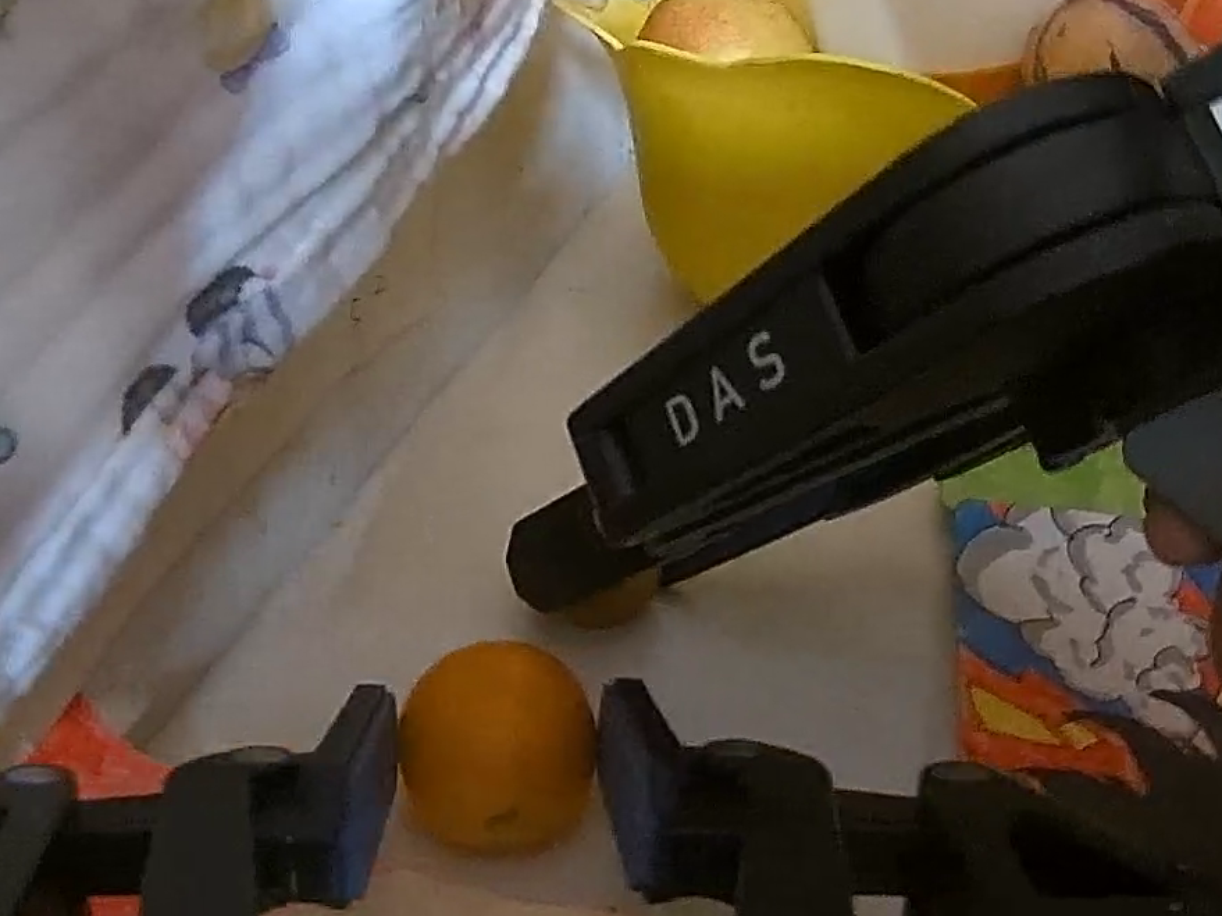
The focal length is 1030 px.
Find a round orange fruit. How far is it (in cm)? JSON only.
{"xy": [498, 748], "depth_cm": 15.1}
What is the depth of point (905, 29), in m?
0.238
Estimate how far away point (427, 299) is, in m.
0.281
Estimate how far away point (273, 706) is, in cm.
19.2
